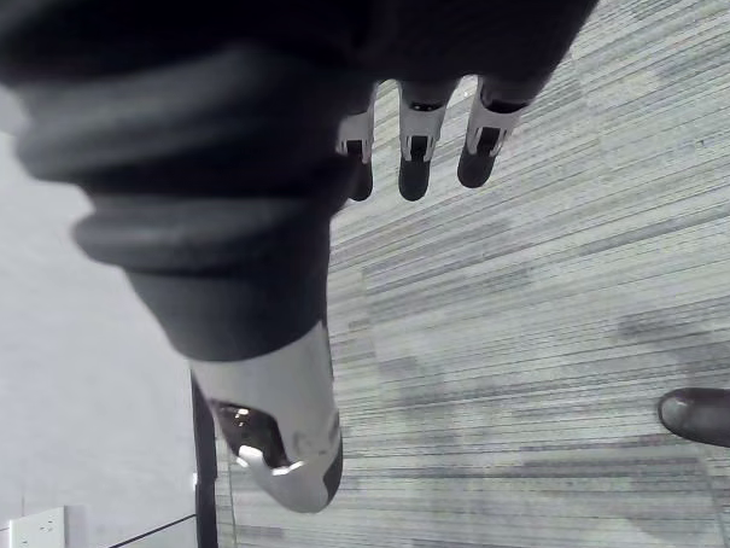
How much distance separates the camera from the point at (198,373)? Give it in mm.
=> about 65 millimeters
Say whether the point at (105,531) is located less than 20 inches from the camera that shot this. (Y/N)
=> N
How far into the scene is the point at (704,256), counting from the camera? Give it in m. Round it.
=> about 0.52 meters
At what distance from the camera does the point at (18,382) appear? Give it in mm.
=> about 707 millimeters
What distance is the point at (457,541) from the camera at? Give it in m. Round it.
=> about 0.62 meters
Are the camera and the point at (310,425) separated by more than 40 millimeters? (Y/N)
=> Y
